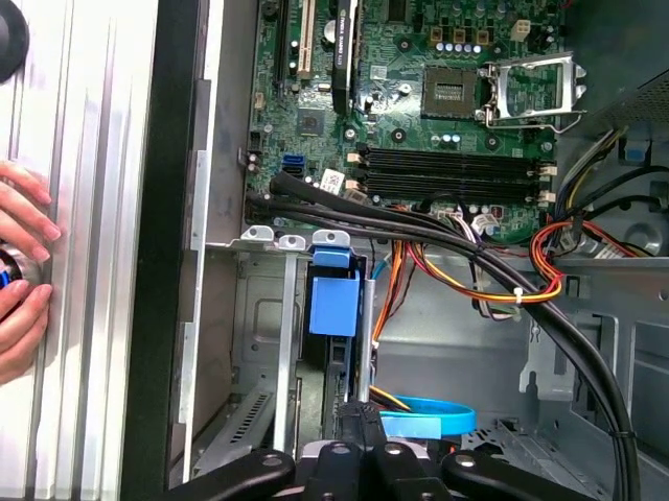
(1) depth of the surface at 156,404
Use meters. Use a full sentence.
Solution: The distance between the lens and the surface at 156,404 is 0.174 m.
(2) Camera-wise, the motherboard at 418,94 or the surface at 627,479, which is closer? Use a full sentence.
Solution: Between the surface at 627,479 and the motherboard at 418,94, the nearer to the camera turns out to be the surface at 627,479.
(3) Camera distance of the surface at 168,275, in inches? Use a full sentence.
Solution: Seen from the camera, the surface at 168,275 lies at a depth of 6.9 in.
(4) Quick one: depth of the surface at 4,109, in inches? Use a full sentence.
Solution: The camera sees the surface at 4,109 at a depth of 14.2 in.
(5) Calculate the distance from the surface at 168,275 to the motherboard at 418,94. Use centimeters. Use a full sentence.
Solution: Measured in 3D, the distance from the surface at 168,275 to the motherboard at 418,94 is 25.2 cm.
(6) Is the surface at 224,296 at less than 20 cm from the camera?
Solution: no
